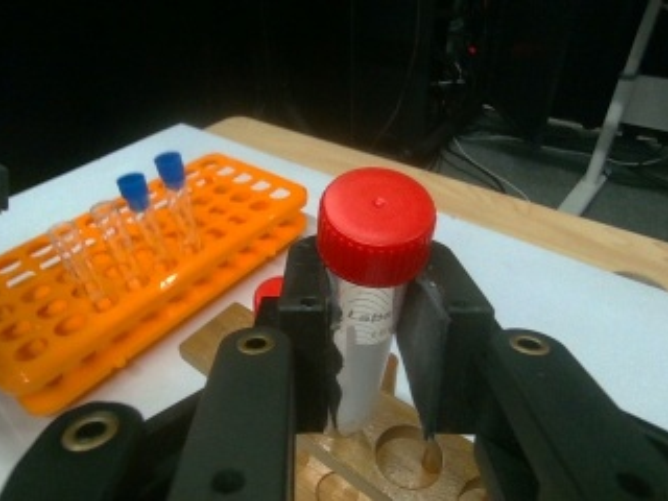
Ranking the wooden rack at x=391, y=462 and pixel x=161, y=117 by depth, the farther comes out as pixel x=161, y=117.
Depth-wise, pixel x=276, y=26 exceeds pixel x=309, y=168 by ninety-eight centimetres.
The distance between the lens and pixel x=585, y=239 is forty-two centimetres.
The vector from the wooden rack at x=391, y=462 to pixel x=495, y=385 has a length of ten centimetres.
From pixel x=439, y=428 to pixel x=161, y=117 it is one hundred forty-three centimetres.
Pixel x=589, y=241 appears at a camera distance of forty-one centimetres.
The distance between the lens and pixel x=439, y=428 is eight centimetres.
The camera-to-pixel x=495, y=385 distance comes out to seven centimetres.
